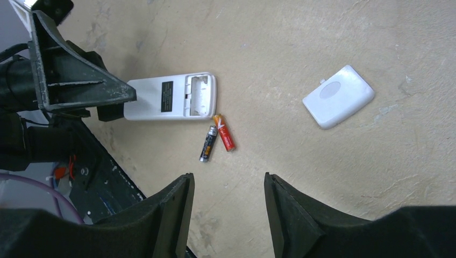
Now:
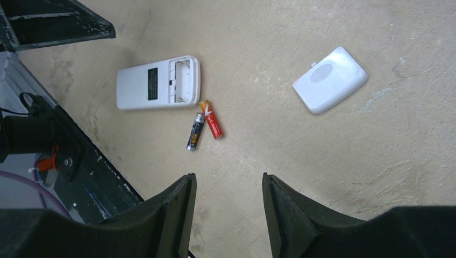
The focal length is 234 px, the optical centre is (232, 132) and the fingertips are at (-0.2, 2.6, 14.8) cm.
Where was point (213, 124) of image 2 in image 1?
[226, 136]
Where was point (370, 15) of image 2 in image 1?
[376, 36]
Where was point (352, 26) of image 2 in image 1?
[359, 45]
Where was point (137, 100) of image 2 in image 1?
[148, 111]
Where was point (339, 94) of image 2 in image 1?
[347, 110]
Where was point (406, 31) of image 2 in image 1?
[411, 52]
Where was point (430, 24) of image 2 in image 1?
[434, 45]
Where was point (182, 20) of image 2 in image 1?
[197, 38]
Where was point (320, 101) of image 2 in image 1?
[329, 116]
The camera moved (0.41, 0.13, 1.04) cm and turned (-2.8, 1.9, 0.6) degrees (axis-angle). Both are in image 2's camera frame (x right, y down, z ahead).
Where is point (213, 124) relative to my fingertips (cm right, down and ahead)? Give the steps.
In image 1: (226, 136)
Lens distortion: small
Without the rotation = (226, 136) rotated by (2.8, -1.9, -0.6) degrees = (218, 125)
Parallax in x = 218 - 213 = 5 px, too small to triangulate
Depth: about 23.8 cm
Right of the camera = (x - centre x) * depth / focal length = (213 - 232) * 23.8 / 234 = -1.9 cm
Down from the camera = (y - centre y) * depth / focal length = (124 - 132) * 23.8 / 234 = -0.8 cm
Offset = (right, down, depth) - fingertips = (-1.9, -0.8, 23.8) - (-0.2, 2.6, 14.8) = (-1.7, -3.4, 9.0) cm
If I closed now, would that point be between the fingertips? no
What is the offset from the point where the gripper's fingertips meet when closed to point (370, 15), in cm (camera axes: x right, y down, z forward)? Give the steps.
In image 1: (376, 36)
Lens distortion: small
Without the rotation = (376, 36) rotated by (2.8, -1.9, -0.6) degrees = (367, 23)
Parallax in y = 23 - 15 = 8 px, too small to triangulate
Depth: about 17.6 cm
Right of the camera: about 10.6 cm
Down from the camera: about -8.9 cm
Offset = (right, down, depth) - fingertips = (10.6, -8.9, 17.6) - (-0.2, 2.6, 14.8) = (10.8, -11.5, 2.8) cm
If I closed now, would that point be between the fingertips? no
